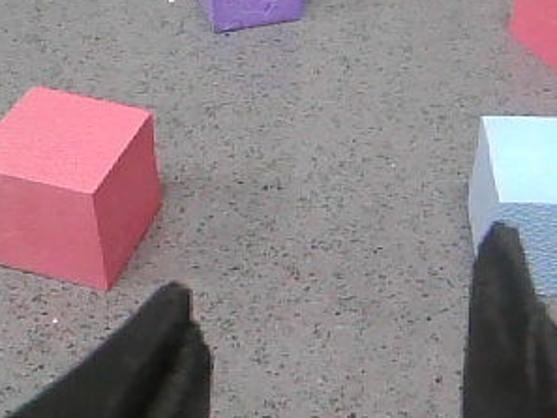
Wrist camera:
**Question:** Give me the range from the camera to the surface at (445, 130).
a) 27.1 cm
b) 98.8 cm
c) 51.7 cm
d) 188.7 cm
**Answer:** c)

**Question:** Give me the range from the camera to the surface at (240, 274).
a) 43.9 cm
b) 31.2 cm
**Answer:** a)

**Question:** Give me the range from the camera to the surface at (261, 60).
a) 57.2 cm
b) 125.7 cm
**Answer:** a)

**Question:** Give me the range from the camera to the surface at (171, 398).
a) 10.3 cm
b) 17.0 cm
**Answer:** a)

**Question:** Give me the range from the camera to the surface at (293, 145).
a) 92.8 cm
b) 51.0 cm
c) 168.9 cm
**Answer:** b)

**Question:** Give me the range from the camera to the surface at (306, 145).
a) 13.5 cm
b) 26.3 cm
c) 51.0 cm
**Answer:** c)

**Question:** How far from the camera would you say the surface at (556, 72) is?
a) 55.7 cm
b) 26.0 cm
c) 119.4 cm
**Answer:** a)

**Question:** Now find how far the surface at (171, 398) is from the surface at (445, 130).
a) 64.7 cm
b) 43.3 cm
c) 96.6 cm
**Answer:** b)

